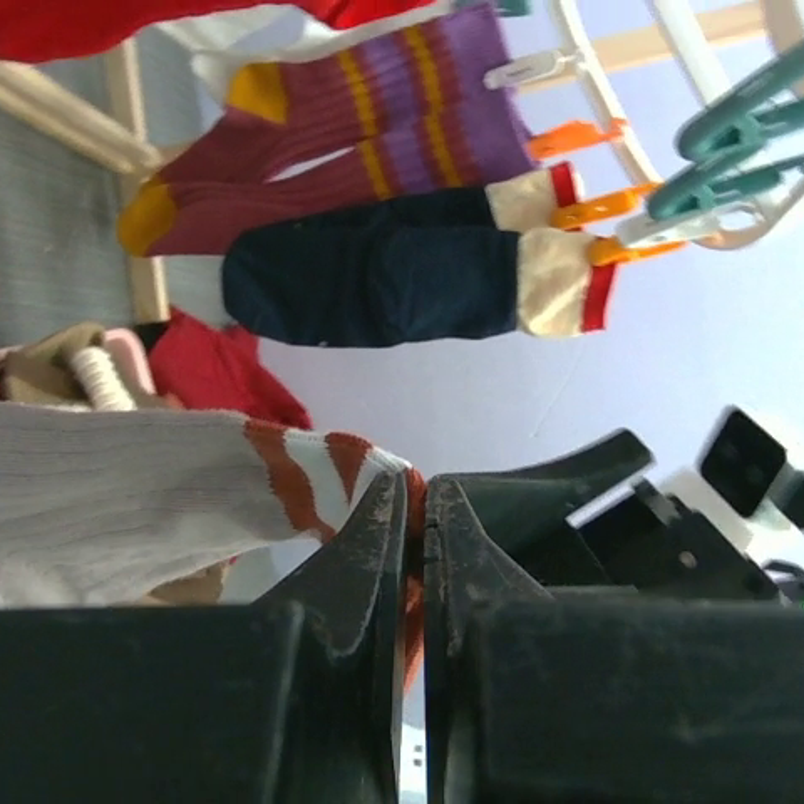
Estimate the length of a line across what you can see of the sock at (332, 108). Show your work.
Physical size ≈ 6.6 cm
Edge pixels: (314, 61), (348, 147)
Size in pixels = √((348 - 314)² + (147 - 61)²) = 92 px
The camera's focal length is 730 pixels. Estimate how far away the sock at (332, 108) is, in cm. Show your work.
Depth = focal length · physical size / size in pixels = 730 · 6.6 / 92 = 52.4 cm
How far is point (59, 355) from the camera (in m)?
0.362
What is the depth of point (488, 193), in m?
0.476
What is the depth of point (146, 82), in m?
0.704
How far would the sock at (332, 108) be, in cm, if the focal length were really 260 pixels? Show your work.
Depth = focal length · physical size / size in pixels = 260 · 6.6 / 92 = 18.7 cm
